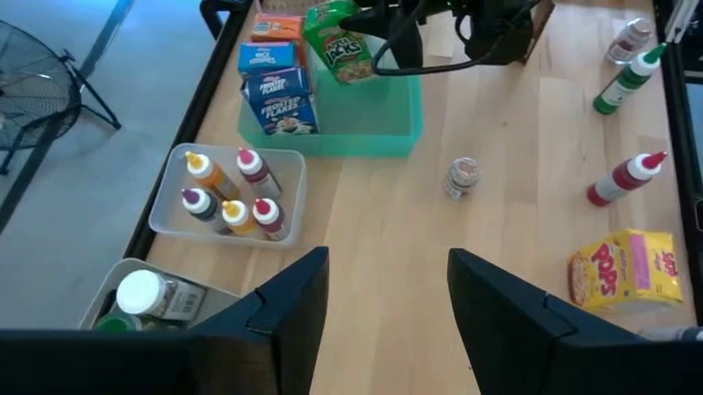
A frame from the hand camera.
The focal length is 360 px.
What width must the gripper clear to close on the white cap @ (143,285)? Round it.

About 0.05 m.

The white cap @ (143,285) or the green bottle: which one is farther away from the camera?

The green bottle.

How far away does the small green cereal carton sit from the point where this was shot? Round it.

About 0.47 m.

